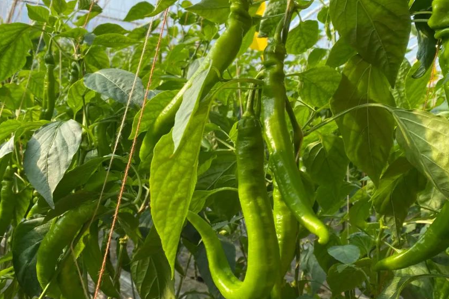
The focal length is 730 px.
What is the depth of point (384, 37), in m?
0.535
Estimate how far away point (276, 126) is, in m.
0.471
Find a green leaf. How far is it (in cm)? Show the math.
Location: (175, 183)
Endpoints: (171, 277), (201, 104)
Apparent size = √((201 - 171)² + (277 - 104)²) = 176 px
True size ≈ 11.1 cm
Distance from the camera = focal length · true size / apparent size = 730 · 11.1 / 176 = 46.0 cm
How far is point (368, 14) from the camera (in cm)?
53.3
